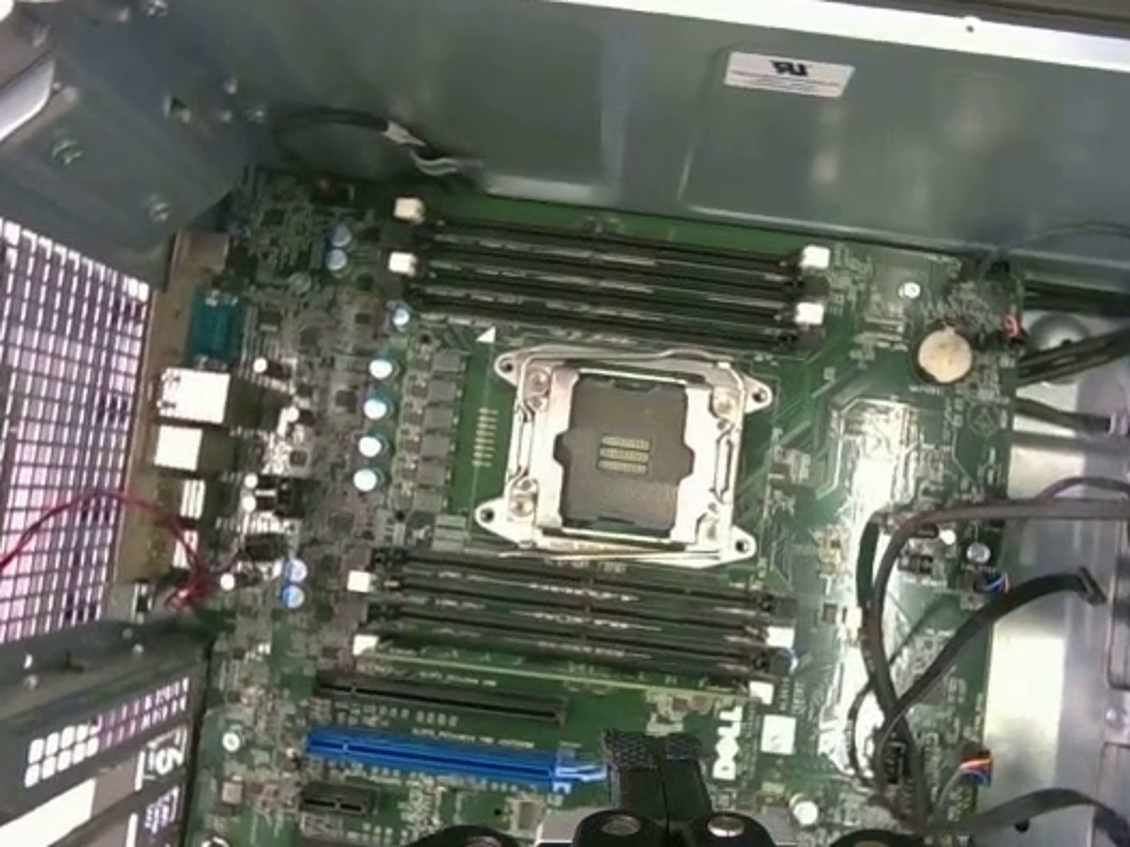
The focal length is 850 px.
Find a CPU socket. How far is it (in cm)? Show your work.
Pixel: (622, 470)
Opposite edges: (510, 443), (737, 463)
Size in pixels = √((737 - 510)² + (463 - 443)²) = 228 px
Real size ≈ 8.4 cm
Depth = focal length × real size / size in pixels = 850 × 8.4 / 228 = 31.3 cm
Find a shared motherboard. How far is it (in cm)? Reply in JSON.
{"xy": [532, 472], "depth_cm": 31.0}
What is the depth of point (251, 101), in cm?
26.2
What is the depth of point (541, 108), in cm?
25.0
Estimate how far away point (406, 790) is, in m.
0.309
